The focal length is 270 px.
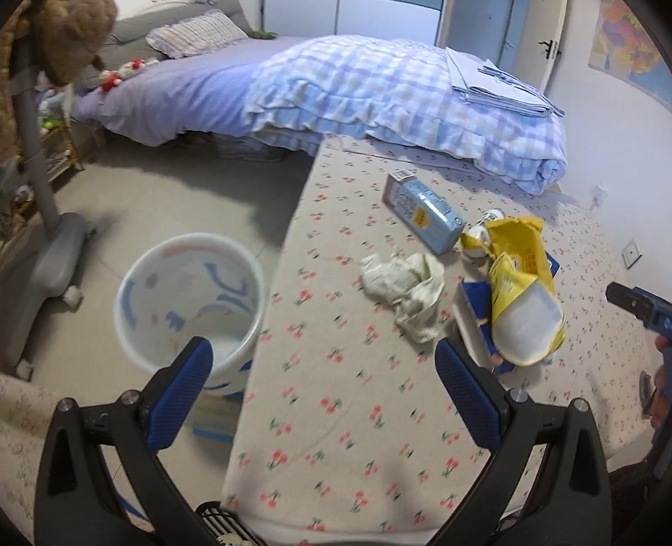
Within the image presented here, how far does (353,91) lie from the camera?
427mm

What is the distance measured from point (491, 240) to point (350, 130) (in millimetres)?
343

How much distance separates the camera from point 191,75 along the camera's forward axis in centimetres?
57.3

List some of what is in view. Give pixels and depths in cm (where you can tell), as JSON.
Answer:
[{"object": "white patterned bin", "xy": [189, 304], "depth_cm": 38.2}, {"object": "crumpled paper wad", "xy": [405, 284], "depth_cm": 25.5}, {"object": "striped slipper", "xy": [230, 534]}, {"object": "yellow bag", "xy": [523, 295], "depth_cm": 19.7}, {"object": "light-blue carton", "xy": [423, 211], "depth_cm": 30.7}, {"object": "cherry-print table", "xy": [342, 408], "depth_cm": 20.7}]

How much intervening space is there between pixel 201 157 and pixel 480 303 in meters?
1.120

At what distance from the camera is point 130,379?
437 mm

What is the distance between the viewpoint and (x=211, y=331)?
0.418 m

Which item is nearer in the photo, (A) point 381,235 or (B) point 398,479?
(B) point 398,479

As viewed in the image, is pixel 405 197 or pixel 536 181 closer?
pixel 405 197

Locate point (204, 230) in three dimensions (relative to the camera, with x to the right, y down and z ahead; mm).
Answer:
(-387, -124, 713)

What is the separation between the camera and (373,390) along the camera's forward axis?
0.219 metres

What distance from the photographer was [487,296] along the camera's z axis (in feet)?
0.770

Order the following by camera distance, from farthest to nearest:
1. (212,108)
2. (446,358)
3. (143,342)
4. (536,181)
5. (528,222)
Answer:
(212,108), (536,181), (143,342), (528,222), (446,358)

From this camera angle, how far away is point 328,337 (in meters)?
0.245

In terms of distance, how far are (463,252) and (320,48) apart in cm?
50.9

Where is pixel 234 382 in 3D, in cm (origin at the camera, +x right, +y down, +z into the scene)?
(-13.1, 14.4, 30.9)

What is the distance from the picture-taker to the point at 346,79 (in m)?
0.422

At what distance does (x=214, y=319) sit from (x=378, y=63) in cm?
58.7
